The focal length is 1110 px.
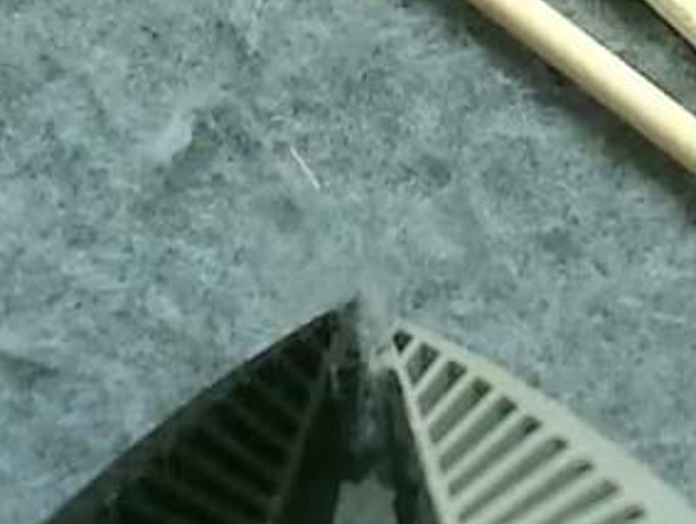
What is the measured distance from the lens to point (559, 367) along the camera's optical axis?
0.13 metres

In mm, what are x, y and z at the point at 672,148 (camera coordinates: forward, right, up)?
(131, 39, 14)

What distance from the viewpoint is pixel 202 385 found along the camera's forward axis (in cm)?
13.7

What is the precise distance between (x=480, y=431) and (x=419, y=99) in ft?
0.15

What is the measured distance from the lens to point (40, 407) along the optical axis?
139 millimetres

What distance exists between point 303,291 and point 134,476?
3.9 cm

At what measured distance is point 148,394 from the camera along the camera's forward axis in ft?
0.45

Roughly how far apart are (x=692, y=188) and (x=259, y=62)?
0.06m

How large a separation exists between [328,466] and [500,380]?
20 mm

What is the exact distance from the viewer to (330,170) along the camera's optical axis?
0.14 meters

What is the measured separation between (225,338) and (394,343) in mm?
23

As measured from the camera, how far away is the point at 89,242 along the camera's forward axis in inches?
5.46

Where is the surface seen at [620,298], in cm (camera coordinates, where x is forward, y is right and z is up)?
(13.3, 3.3, -0.5)

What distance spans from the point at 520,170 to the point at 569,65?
0.047 ft

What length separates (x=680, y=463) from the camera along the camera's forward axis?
13.2cm

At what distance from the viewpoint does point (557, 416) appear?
10.7cm

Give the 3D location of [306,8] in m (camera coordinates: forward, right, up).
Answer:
(0.137, -0.005, 0.032)

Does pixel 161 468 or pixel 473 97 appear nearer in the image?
pixel 161 468

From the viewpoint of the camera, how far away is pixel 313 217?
0.447 ft

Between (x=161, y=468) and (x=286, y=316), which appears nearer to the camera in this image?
(x=161, y=468)
